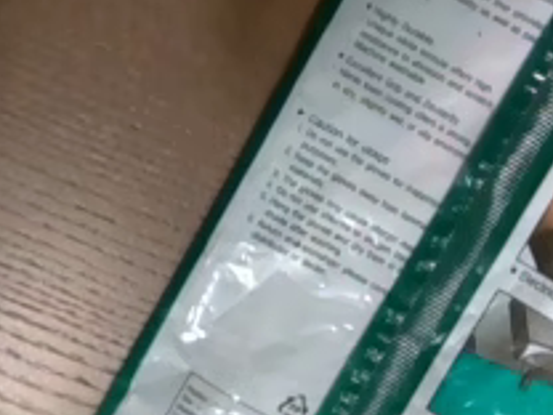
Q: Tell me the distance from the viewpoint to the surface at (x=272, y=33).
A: 23.7 cm
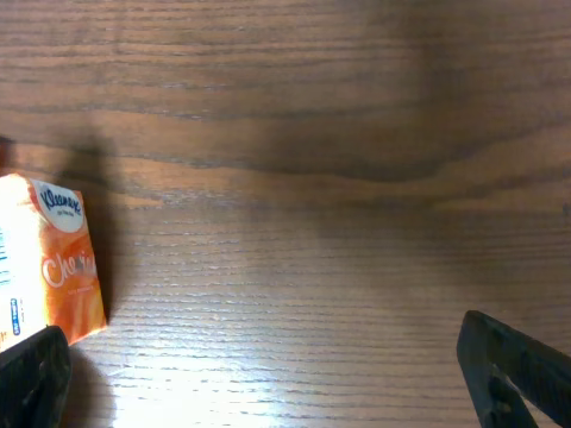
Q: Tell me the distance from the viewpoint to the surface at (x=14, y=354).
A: 6.9 cm
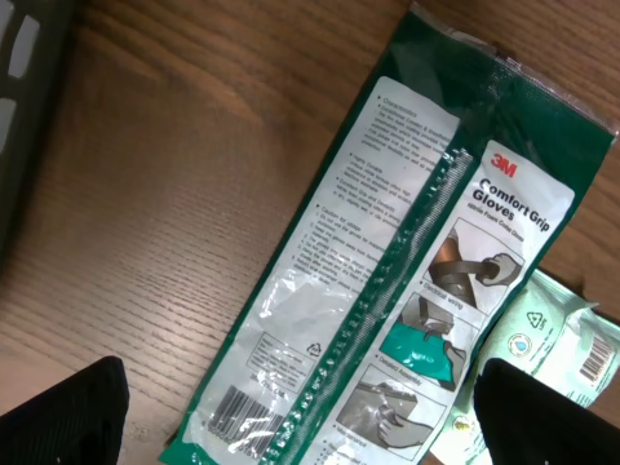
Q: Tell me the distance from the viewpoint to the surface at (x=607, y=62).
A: 24.7 cm
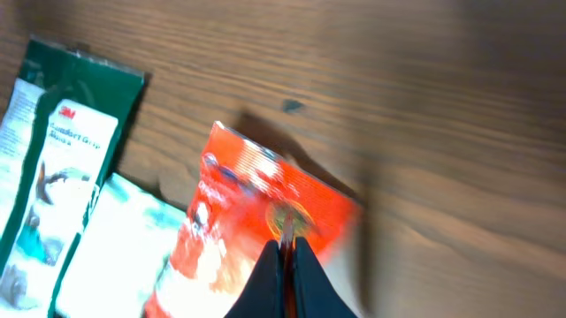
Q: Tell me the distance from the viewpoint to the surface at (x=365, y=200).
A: 20.6 cm
